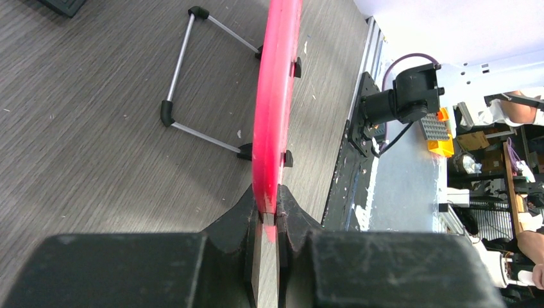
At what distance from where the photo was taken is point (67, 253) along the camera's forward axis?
0.106 ft

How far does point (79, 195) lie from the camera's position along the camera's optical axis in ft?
0.709

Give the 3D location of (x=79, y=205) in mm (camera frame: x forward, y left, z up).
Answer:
(216, 151, -39)

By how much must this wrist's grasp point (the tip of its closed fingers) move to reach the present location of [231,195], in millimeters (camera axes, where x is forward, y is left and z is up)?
(170, 43, -28)

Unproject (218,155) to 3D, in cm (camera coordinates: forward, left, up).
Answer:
(31.5, 6.0, 0.0)

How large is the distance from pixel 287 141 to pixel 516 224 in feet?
10.933

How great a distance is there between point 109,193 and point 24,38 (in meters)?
0.133

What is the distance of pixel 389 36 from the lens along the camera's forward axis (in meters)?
0.756

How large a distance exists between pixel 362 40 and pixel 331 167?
1.219ft

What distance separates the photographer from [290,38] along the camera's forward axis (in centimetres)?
9.1

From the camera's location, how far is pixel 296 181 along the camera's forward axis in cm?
40.1

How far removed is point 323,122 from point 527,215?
135.91 inches

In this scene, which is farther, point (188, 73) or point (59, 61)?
point (188, 73)

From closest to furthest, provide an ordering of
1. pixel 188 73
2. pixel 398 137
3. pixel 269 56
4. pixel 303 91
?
pixel 269 56 → pixel 188 73 → pixel 303 91 → pixel 398 137

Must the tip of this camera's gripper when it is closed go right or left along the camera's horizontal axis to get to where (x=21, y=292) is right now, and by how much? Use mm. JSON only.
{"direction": "left", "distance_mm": 25}

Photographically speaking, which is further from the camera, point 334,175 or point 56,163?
point 334,175

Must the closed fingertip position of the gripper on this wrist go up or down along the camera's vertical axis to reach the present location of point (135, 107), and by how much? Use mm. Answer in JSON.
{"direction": "up", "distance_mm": 63}

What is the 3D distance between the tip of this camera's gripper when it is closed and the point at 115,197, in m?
0.157

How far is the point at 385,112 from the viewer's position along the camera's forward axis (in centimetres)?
53.6

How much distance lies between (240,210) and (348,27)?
62.5cm

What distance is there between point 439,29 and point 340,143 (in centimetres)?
46.4

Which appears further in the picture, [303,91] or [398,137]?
[398,137]

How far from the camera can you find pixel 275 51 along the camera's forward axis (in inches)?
3.52

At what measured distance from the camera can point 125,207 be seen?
0.783ft

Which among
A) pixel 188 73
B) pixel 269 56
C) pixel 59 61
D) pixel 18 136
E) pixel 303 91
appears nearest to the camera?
pixel 269 56

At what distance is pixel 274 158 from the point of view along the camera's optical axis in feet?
0.306

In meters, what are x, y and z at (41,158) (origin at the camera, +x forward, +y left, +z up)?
(0.204, 0.171, -0.002)
